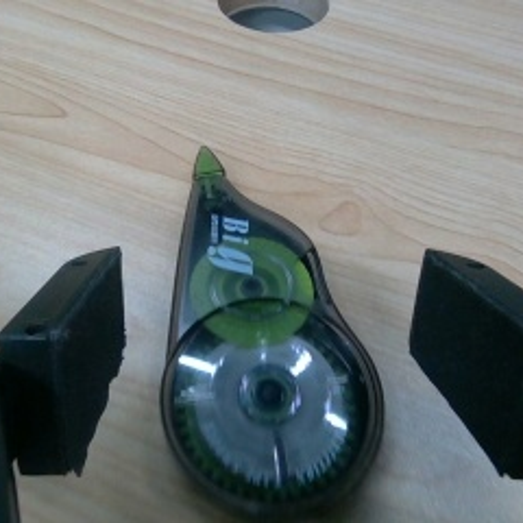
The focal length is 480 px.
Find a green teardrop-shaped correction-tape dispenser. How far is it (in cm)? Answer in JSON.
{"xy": [271, 393], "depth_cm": 10.3}
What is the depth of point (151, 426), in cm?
11.4
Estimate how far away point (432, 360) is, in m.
0.097
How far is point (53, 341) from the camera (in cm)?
6.6
